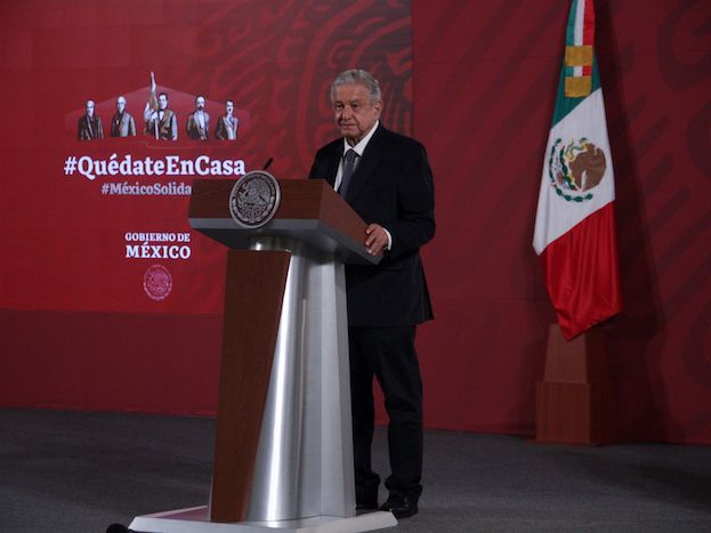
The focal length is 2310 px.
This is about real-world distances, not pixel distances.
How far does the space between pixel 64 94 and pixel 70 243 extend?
0.91m

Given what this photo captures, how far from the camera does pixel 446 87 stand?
12.6 metres

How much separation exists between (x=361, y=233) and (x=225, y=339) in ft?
1.86

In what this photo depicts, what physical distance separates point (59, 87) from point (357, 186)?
23.2ft

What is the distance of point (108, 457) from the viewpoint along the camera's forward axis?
10.4 metres

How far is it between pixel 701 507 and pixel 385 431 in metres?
4.18

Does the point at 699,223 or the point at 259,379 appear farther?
the point at 699,223

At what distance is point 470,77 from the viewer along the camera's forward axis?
1253 cm

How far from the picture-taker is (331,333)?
648 centimetres

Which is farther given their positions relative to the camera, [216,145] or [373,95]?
[216,145]

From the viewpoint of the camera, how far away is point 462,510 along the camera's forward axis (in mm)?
7995

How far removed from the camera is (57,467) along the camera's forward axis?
9.79 meters

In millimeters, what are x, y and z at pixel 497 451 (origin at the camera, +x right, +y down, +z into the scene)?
(681, 889, 11108)

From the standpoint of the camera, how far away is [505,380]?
12459mm

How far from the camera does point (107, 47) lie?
13.9 metres

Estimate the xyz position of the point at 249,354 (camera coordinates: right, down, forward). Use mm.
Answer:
(-279, 231, 6063)

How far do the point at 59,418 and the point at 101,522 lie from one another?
5.79 meters

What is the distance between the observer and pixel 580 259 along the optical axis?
38.5 feet

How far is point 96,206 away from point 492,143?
273 cm

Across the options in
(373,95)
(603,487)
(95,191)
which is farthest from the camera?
(95,191)

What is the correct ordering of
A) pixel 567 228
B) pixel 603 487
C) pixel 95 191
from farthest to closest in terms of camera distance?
pixel 95 191 > pixel 567 228 > pixel 603 487

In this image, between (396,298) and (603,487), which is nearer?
(396,298)

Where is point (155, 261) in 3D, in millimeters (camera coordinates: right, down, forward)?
(-1181, -27, 13667)
